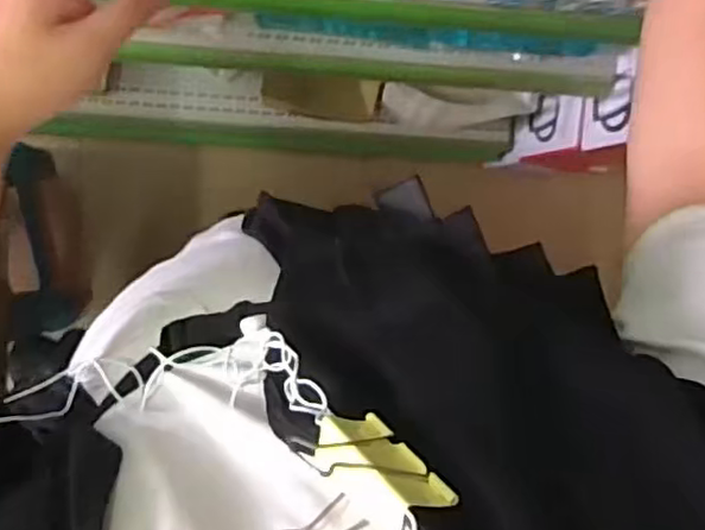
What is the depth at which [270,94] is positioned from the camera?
1.468 metres

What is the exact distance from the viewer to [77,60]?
384mm

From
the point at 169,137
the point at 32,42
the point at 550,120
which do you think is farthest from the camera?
the point at 169,137

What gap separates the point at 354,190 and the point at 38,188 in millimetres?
708

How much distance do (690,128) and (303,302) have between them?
0.245m

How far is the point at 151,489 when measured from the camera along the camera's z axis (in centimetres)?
30.6

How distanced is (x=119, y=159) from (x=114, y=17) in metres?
1.316

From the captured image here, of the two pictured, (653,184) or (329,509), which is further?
(653,184)

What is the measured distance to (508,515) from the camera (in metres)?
0.243

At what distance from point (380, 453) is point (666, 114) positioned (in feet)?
0.951

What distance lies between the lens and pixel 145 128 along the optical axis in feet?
5.171

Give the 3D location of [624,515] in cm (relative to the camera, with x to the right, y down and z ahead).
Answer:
(8.4, 7.8, 23.7)

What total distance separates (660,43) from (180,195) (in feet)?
4.523

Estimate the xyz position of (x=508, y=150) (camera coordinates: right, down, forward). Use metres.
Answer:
(0.342, -0.254, 1.671)

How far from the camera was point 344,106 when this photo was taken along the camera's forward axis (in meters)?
1.501

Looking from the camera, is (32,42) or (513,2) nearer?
(32,42)

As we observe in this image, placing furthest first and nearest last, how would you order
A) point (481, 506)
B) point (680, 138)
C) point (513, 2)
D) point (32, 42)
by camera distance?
point (513, 2) > point (680, 138) > point (32, 42) > point (481, 506)

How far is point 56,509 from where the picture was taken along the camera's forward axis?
29.7cm

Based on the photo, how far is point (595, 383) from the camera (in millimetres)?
280

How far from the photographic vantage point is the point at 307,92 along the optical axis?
1.467m

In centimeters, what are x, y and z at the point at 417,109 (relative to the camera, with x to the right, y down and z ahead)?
(12.3, -30.2, 145.4)

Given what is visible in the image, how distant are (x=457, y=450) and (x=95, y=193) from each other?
4.959 feet

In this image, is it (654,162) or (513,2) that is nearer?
(654,162)
